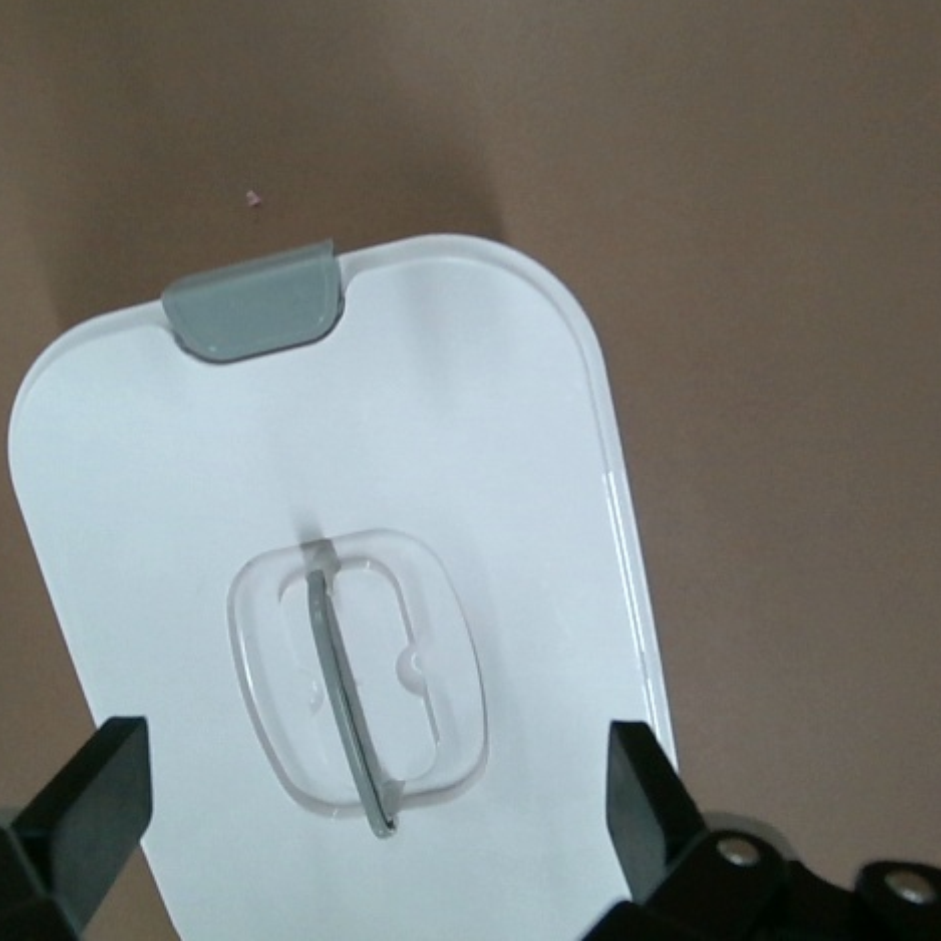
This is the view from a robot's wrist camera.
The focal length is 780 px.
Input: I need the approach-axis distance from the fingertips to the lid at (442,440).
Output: 13.0 centimeters from the fingertips.
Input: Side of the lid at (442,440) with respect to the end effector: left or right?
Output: For the lid at (442,440), it's right.
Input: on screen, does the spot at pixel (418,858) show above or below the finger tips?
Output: The spot at pixel (418,858) appears below the finger tips in the 2D image.
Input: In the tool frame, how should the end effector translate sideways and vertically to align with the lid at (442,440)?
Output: The gripper should go 1.6 centimeters to the right and 6.1 centimeters up.
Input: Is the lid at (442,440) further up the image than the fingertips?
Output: Yes.
